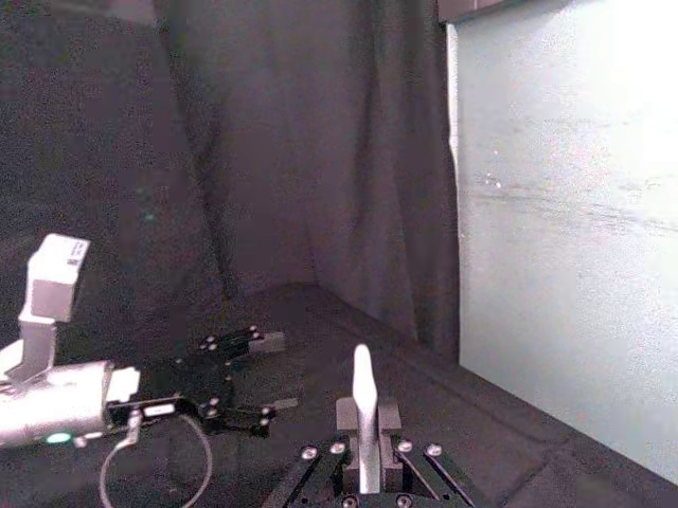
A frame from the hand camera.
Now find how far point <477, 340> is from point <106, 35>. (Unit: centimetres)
87.9 cm.
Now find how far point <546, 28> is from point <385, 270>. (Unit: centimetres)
51.4 cm.
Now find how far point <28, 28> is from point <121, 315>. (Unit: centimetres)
46.3 cm.
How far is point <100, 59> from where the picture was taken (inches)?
24.7 in.
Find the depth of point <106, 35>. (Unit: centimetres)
62.1 cm.
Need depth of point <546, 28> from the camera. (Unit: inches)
25.0 in.
